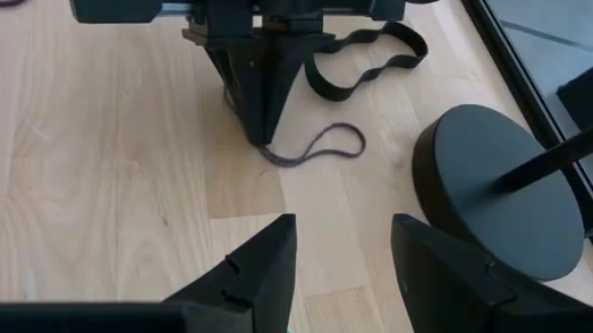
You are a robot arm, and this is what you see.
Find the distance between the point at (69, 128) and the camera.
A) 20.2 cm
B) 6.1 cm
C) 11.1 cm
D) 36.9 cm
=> A
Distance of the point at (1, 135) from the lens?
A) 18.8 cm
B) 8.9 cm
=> A
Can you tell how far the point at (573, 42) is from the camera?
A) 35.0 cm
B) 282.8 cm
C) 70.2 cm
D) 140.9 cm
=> B
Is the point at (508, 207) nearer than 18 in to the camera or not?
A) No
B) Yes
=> B
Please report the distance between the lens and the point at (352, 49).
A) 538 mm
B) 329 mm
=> B
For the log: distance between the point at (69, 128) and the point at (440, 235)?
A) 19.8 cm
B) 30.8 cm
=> A
